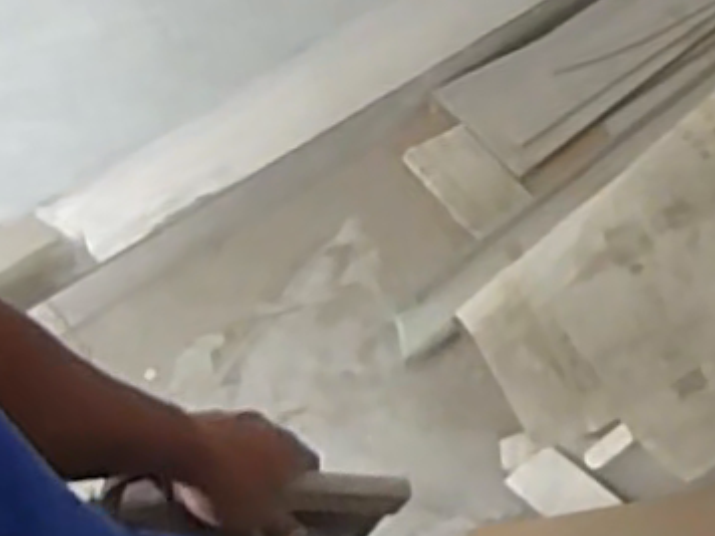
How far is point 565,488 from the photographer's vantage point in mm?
1459

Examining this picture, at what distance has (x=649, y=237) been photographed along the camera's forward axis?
142.3cm

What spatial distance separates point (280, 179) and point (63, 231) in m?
0.363

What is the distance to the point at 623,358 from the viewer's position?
140.9cm

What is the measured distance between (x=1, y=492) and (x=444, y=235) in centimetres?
138.3

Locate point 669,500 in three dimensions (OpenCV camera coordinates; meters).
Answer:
(0.384, 0.288, 1.420)

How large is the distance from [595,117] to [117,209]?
0.681 m

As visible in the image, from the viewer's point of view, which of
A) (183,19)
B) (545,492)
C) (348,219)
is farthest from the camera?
(348,219)

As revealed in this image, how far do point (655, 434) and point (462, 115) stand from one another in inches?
22.82

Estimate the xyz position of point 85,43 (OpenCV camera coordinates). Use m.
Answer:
(-0.281, -0.237, 1.262)

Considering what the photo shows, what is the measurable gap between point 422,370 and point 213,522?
0.849 m

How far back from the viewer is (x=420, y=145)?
5.683ft

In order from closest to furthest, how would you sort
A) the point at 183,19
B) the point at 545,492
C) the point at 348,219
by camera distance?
the point at 183,19 < the point at 545,492 < the point at 348,219

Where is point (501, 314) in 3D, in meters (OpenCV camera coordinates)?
(0.172, 0.055, 1.395)

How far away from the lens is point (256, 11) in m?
1.382

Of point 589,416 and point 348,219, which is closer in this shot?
point 589,416

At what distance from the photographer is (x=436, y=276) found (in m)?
1.638

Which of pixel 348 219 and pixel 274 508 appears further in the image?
pixel 348 219

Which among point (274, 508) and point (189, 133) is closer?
point (274, 508)

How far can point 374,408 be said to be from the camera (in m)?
1.572

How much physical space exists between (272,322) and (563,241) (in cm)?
45.1

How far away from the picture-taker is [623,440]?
140.0 cm

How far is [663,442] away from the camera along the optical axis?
54.99 inches
